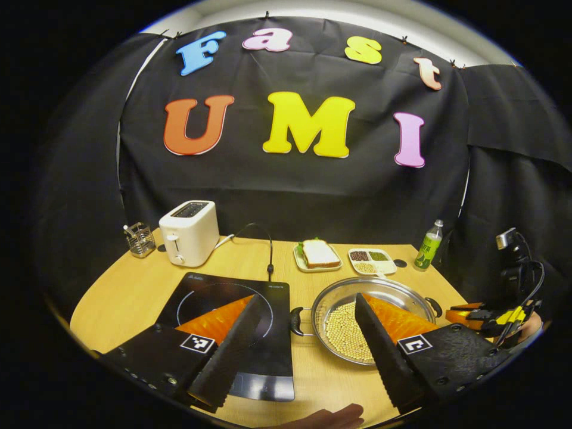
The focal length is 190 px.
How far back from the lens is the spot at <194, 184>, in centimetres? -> 70.9
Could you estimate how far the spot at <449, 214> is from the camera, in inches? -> 27.6
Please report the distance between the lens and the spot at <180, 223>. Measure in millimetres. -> 453
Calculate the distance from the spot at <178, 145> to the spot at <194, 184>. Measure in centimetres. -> 20.5
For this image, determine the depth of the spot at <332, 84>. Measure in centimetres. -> 59.6
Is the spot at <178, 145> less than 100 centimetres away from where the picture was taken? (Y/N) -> Y
